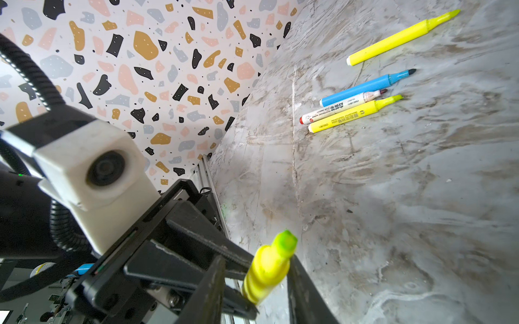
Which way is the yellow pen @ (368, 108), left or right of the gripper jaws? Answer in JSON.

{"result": "right"}

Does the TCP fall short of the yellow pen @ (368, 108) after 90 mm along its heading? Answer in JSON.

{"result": true}

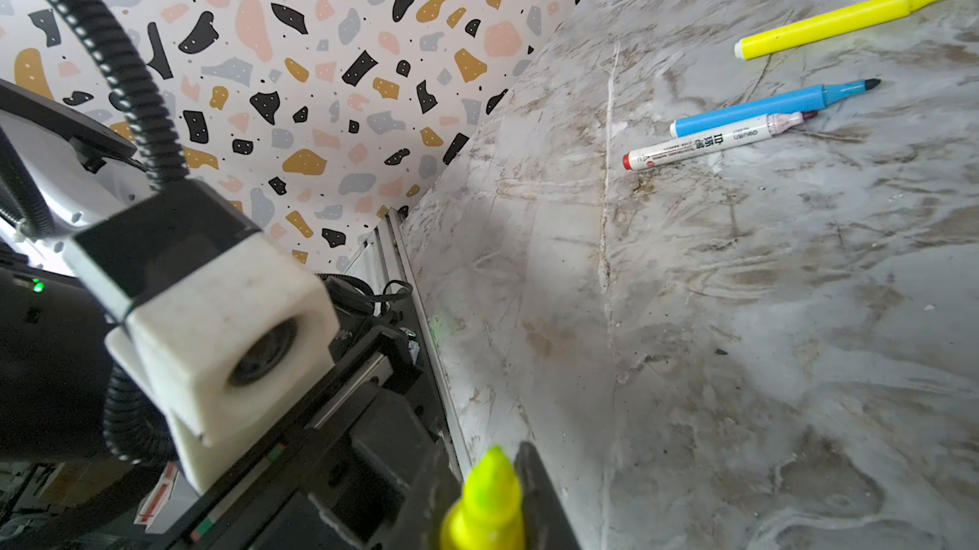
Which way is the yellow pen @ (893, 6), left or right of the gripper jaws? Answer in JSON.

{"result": "right"}

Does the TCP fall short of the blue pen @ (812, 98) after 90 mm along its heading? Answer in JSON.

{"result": true}

